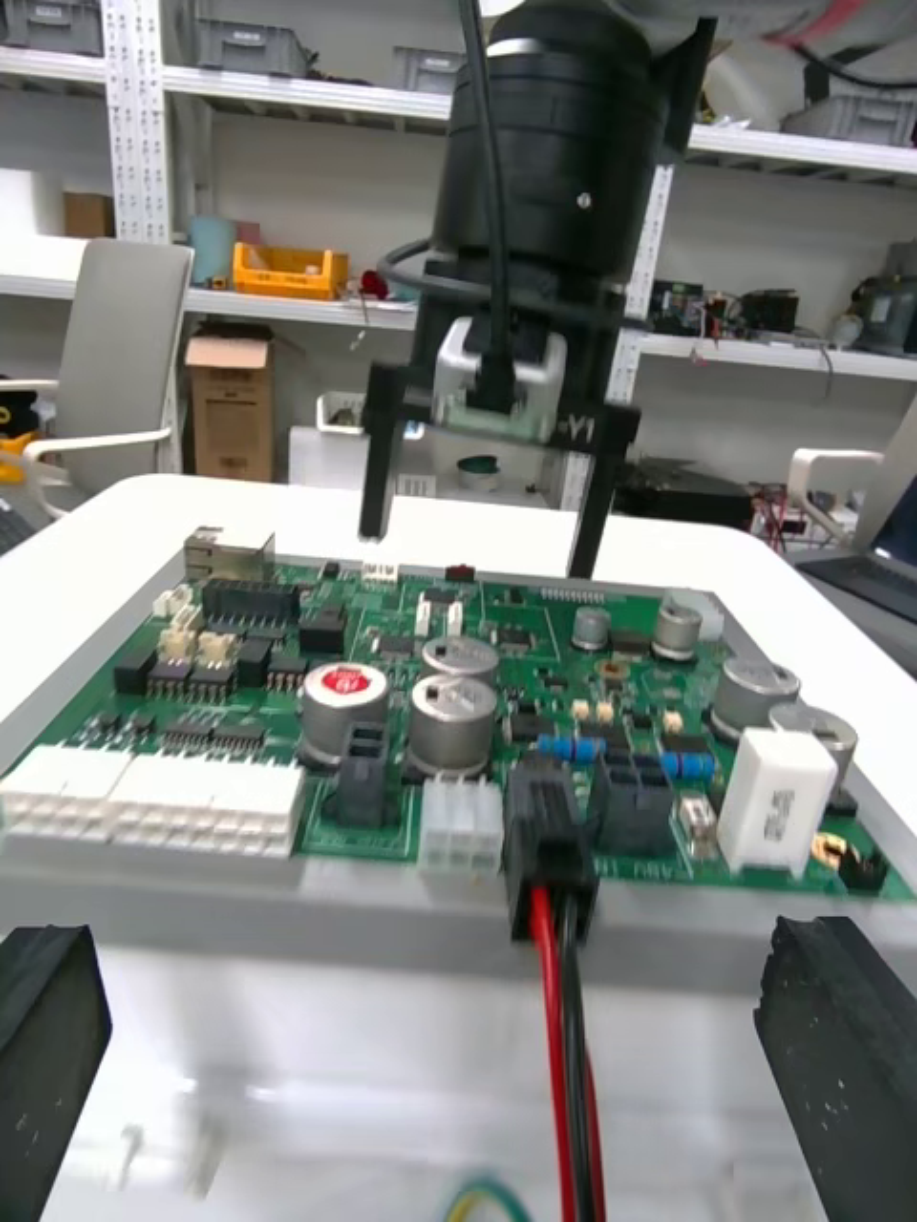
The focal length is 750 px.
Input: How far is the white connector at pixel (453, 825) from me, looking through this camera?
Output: 5.1 inches
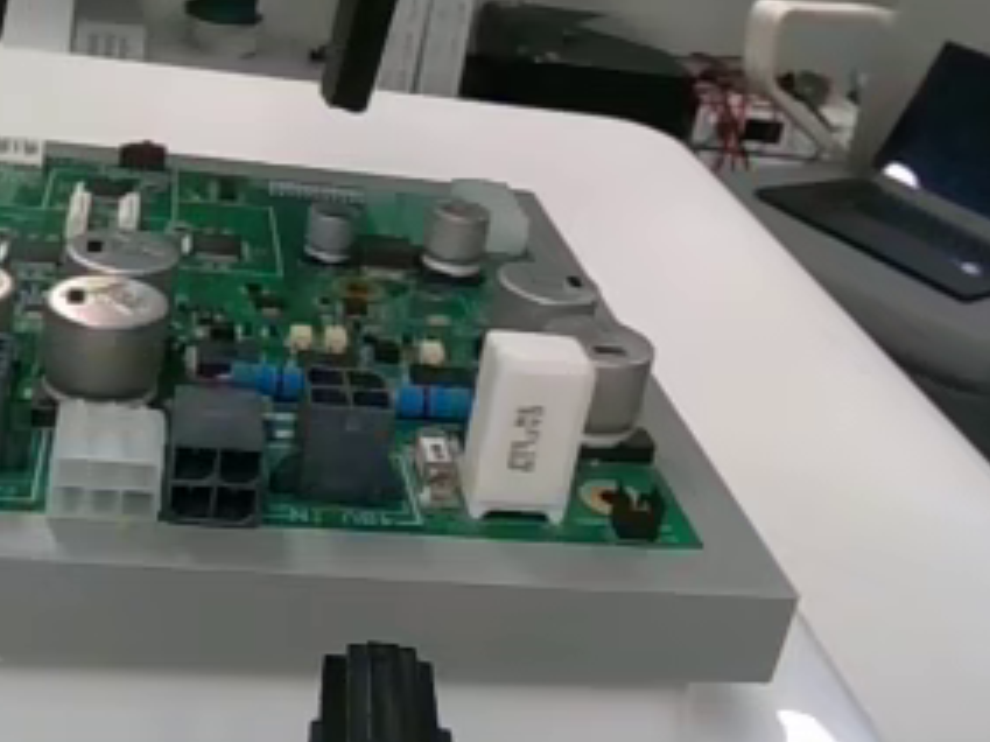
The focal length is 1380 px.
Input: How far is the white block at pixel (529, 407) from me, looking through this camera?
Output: 7.5 inches
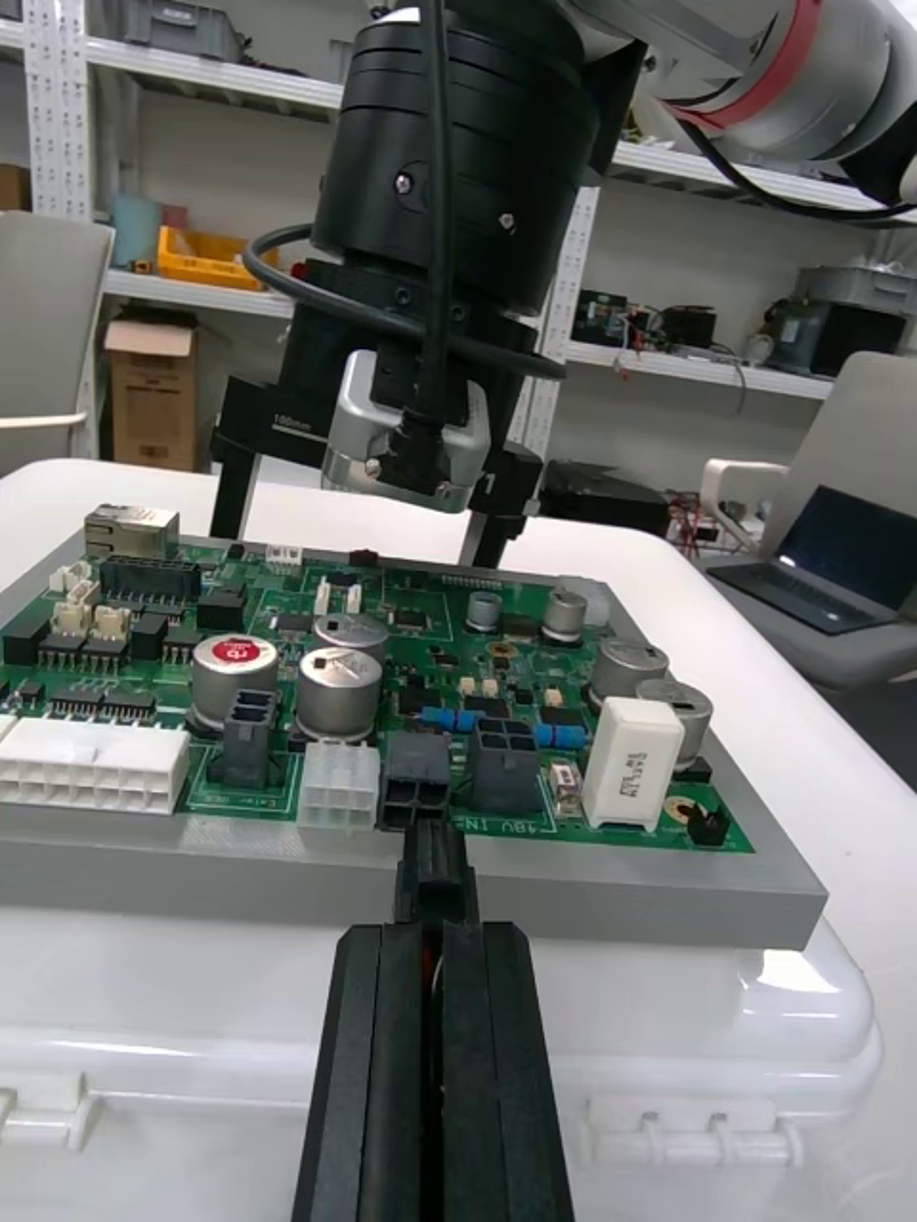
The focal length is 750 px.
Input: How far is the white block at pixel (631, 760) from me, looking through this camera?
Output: 5.8 inches
